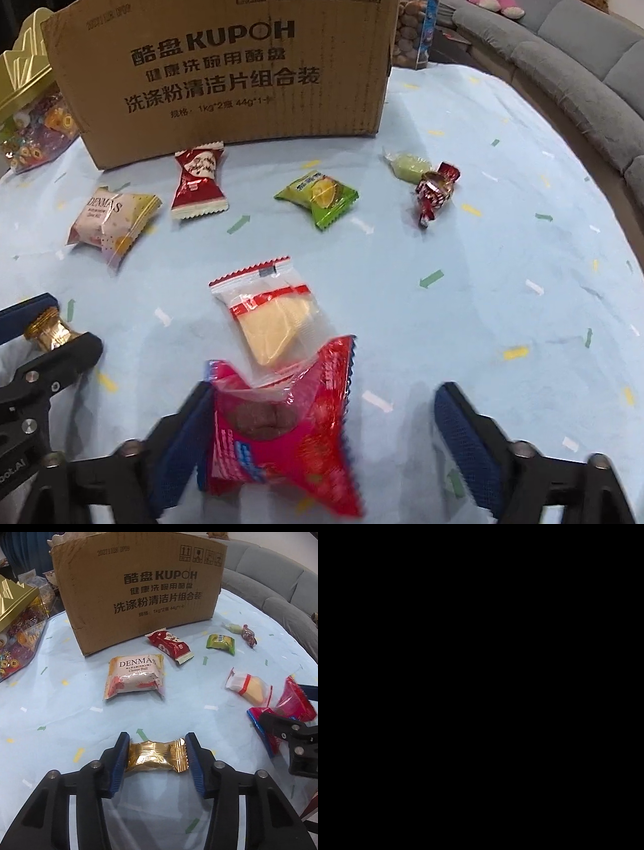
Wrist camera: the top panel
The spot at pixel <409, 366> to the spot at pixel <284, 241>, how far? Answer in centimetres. approx. 9.0 cm
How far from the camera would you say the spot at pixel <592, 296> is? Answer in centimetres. approx. 14.8 cm
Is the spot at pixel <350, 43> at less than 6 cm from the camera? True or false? false
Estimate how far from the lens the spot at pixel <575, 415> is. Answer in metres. approx. 0.108 m
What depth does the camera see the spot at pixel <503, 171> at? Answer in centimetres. approx. 21.2 cm
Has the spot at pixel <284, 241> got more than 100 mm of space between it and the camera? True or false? true
